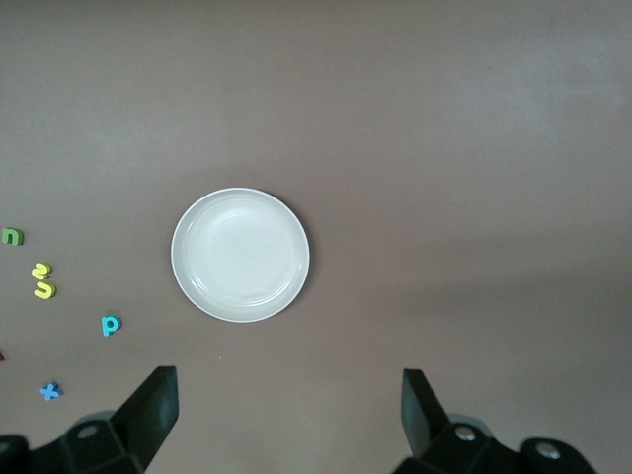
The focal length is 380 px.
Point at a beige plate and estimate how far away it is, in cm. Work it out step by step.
Location: (241, 256)
Edge pixels: (170, 255), (310, 255)
Span in pixels = 310 - 170 = 140 px
Actual span: about 20.1 cm
Distance = focal length * actual span / span in pixels = 380 * 20.1 / 140 = 54.6 cm
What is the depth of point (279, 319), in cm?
59.1
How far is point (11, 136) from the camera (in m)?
0.546
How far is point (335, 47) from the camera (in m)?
0.526
